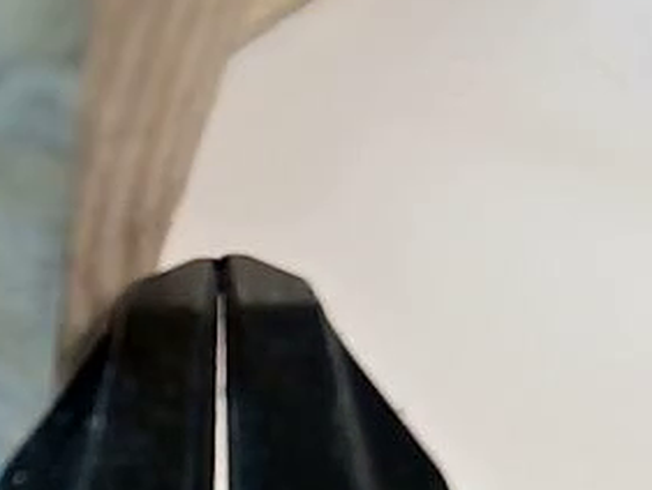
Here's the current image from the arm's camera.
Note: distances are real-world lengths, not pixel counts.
Going straight from the spot at pixel (x=202, y=266) to the spot at pixel (x=417, y=481) covers 1.5 inches.
Going straight from the spot at pixel (x=45, y=463) to the spot at pixel (x=176, y=345) covers 0.7 inches.
Going straight from the spot at pixel (x=156, y=206) to the spot at pixel (x=433, y=488) covers 1.5 inches.
In this photo, of the spot at pixel (x=202, y=266) and the spot at pixel (x=433, y=488), the one closer to the camera is the spot at pixel (x=433, y=488).
